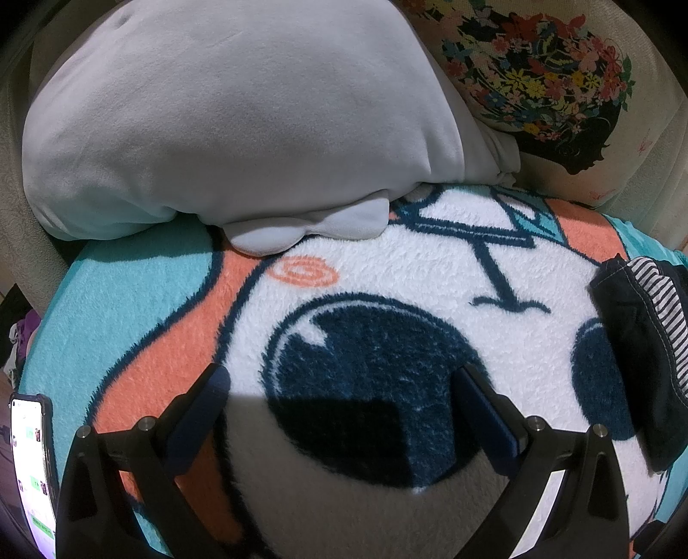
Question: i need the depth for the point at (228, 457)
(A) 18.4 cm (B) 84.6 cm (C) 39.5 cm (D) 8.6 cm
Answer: D

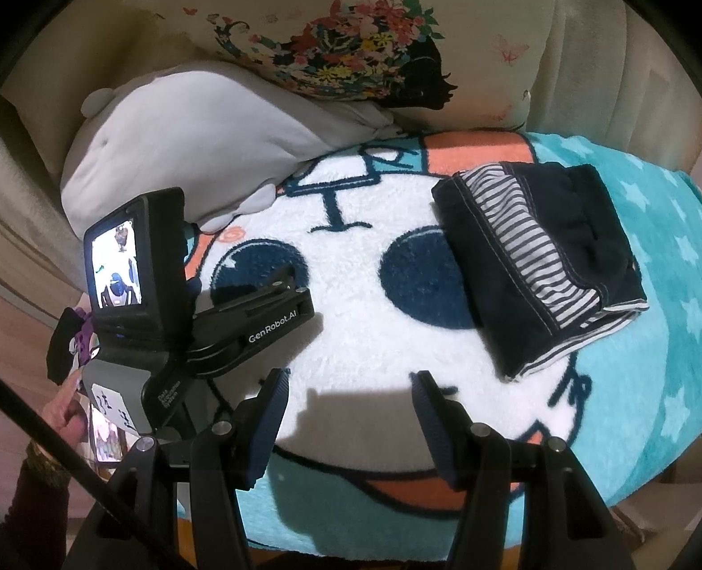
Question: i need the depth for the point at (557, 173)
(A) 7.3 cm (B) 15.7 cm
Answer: B

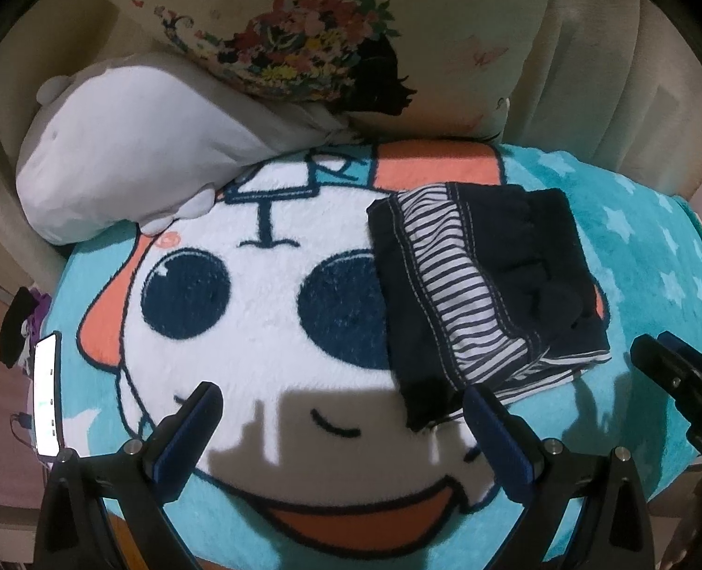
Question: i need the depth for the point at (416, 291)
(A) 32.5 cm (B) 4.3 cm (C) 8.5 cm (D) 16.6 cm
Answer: D

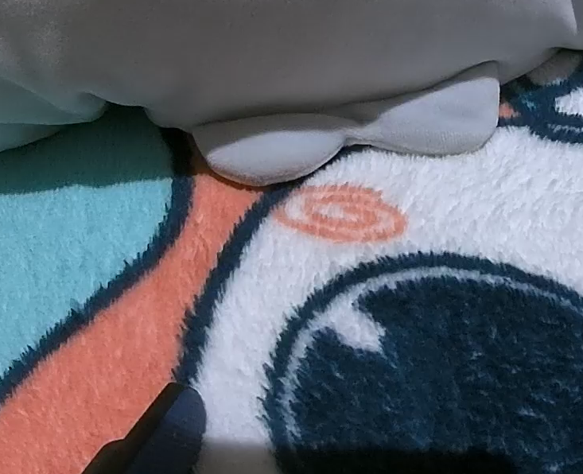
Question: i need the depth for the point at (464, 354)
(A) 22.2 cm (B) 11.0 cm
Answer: B

